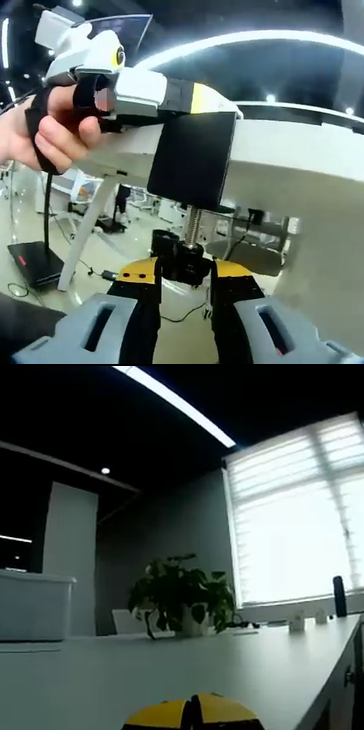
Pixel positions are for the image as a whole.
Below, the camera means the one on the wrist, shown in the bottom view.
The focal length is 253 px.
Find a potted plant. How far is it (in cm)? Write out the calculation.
Position in the image: (182, 597)
Edge pixels: (129, 593), (231, 593)
Span in the image = 231 - 129 = 102 px
Real span ~ 38.7 cm
Depth = focal length * real span / span in the image = 253 * 38.7 / 102 = 96.0 cm
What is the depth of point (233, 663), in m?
0.372
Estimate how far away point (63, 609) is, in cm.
84.1
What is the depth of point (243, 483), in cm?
256.6
